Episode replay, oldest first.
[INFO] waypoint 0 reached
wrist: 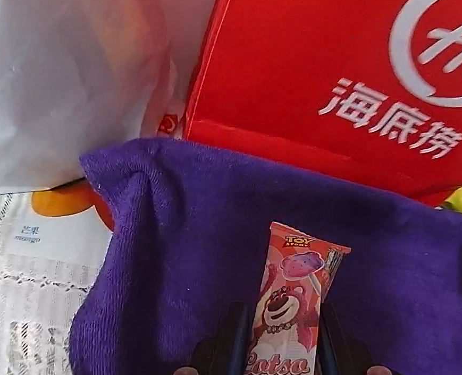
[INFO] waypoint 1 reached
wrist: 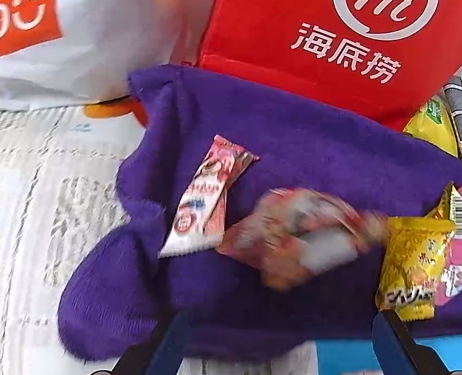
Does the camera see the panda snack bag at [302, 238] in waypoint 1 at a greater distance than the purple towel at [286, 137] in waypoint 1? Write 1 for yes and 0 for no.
0
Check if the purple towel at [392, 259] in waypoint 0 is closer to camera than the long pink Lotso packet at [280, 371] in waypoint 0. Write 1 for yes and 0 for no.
0
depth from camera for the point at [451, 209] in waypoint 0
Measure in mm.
249 mm
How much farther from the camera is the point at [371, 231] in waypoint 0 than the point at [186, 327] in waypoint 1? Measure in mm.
111 mm
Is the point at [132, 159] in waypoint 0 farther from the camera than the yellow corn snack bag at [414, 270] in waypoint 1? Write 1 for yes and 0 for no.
0
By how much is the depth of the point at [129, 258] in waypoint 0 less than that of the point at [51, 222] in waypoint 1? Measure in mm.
48 mm
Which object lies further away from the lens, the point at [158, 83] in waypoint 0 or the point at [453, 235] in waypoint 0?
the point at [453, 235] in waypoint 0
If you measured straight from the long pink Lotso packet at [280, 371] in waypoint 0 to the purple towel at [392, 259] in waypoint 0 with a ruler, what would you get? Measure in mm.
168 mm
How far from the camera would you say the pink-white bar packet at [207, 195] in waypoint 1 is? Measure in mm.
192 mm
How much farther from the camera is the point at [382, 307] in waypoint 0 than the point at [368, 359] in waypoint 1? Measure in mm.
63 mm
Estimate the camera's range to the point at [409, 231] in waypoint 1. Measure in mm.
215 mm
